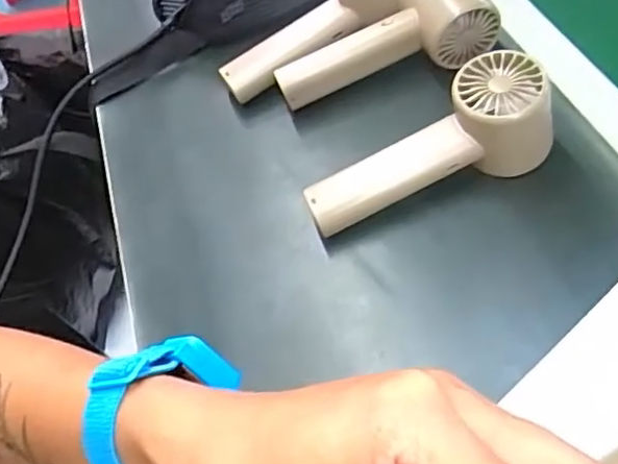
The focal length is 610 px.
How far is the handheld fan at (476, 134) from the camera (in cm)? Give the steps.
Edge pixels: (304, 190), (551, 110)
Real size ≈ 15.6 cm
Size in the image = √((551 - 304)² + (190 - 110)²) = 260 px
Distance = focal length × real size / size in the image = 610 × 15.6 / 260 = 36.6 cm
